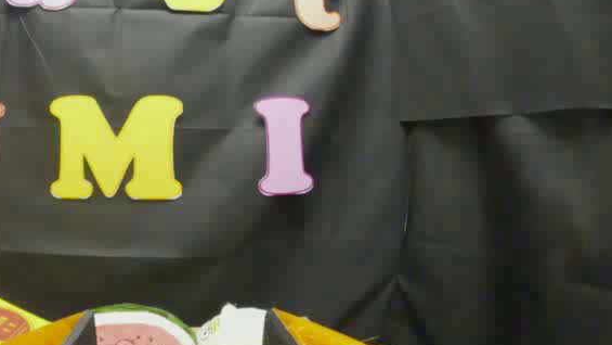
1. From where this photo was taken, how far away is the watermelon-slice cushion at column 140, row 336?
0.547 m
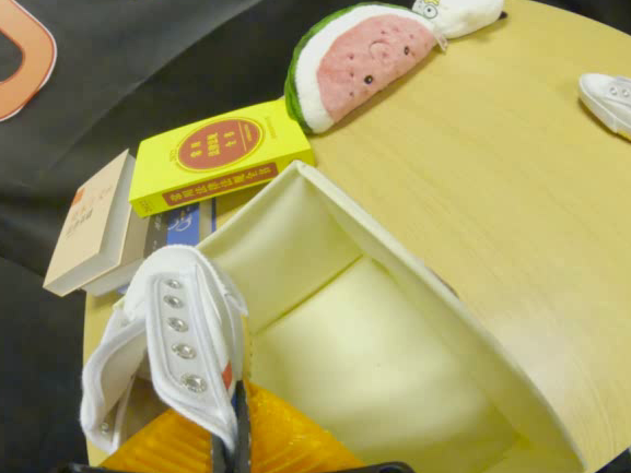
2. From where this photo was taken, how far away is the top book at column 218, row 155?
0.457 m
